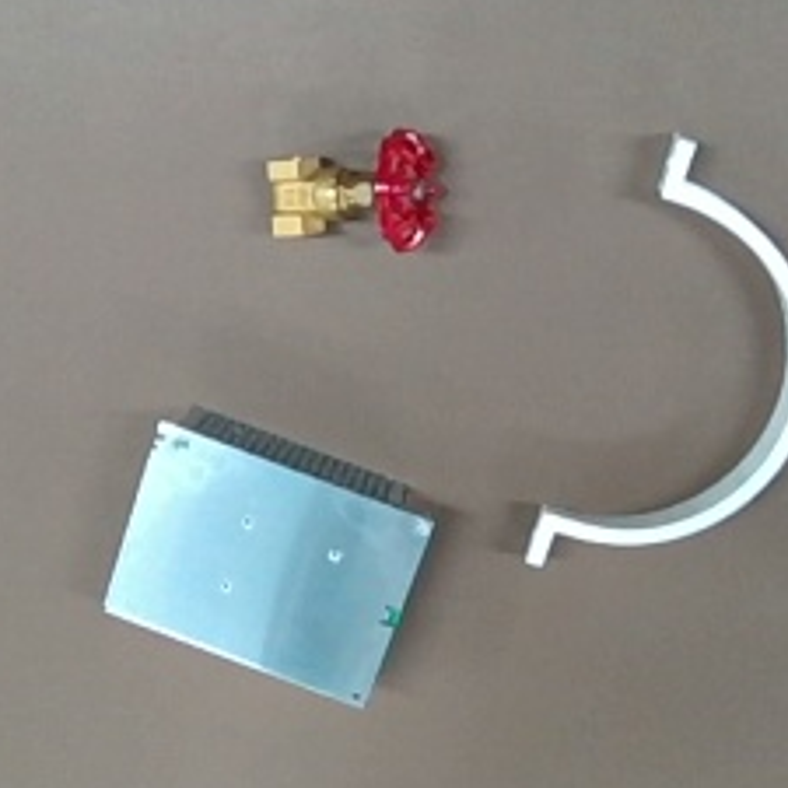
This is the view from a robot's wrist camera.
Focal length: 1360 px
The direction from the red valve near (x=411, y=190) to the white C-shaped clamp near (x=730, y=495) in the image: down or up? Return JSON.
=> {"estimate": "down"}
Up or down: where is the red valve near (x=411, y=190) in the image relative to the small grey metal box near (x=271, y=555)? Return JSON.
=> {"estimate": "up"}
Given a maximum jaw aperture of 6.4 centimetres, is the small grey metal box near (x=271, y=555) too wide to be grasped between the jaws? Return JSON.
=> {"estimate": true}
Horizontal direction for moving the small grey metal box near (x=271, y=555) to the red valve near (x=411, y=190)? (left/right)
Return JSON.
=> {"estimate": "right"}
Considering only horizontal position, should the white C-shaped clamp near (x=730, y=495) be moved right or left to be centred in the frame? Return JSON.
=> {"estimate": "left"}
